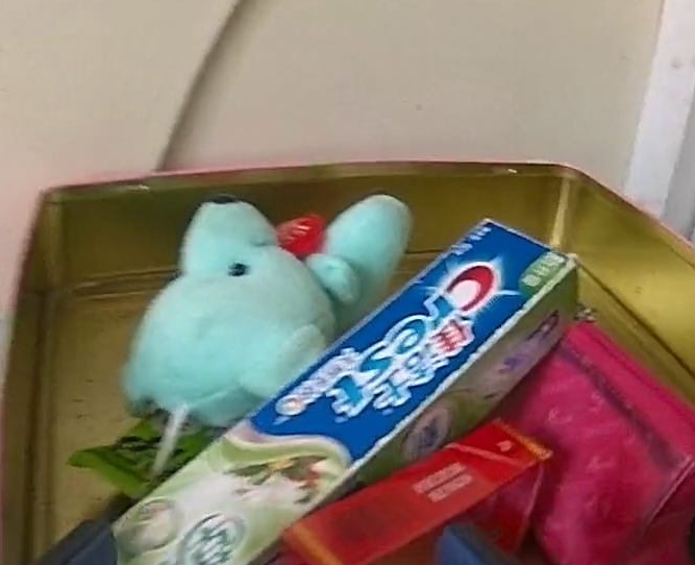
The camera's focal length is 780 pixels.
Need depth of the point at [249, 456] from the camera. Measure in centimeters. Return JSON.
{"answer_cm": 22.1}
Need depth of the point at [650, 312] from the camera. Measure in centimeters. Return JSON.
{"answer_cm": 39.9}
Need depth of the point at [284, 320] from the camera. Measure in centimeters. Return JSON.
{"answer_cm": 25.5}
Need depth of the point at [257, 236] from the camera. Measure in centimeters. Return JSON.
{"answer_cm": 28.0}
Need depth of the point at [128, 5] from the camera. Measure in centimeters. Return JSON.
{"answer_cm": 35.4}
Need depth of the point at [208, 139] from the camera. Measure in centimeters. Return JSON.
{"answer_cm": 41.1}
